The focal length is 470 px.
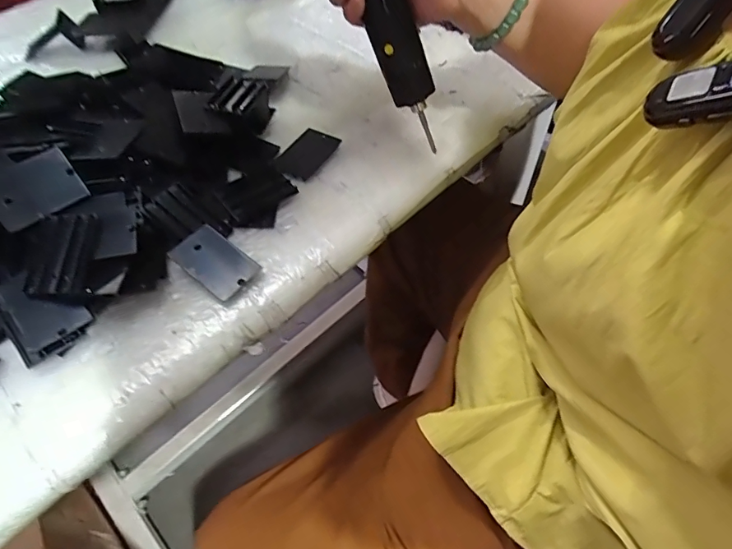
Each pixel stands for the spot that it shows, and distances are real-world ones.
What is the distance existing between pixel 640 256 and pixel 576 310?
1.76 inches

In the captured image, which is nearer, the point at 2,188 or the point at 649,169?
the point at 649,169

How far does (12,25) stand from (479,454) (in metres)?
0.636

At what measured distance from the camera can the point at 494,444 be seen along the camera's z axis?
33.4 centimetres

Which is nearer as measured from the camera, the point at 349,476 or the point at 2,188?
the point at 2,188

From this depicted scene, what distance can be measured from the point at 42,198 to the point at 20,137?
6.2cm

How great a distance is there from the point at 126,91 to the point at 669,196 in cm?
38.7

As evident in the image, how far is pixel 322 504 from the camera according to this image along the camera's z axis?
452 millimetres

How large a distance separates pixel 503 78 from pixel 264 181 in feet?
0.868

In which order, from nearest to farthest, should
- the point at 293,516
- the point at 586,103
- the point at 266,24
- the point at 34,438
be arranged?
the point at 586,103 → the point at 34,438 → the point at 293,516 → the point at 266,24

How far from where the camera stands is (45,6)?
52.5cm

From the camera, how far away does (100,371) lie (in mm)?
289

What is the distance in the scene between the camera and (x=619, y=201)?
19.8 cm

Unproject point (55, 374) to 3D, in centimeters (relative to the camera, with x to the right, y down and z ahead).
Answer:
(-19.1, 6.2, 28.9)

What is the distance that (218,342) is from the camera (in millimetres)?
304

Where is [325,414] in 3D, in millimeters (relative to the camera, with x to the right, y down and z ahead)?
(-94, 322, 1075)

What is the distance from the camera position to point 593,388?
243 mm

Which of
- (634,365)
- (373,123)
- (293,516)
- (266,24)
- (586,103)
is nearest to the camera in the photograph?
(634,365)

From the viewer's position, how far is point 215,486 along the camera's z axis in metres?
0.984

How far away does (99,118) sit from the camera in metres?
0.361

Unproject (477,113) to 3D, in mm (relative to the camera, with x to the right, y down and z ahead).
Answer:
(103, -149, 433)

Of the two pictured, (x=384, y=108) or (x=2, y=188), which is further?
(x=384, y=108)

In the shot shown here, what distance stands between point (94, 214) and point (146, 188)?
0.049m
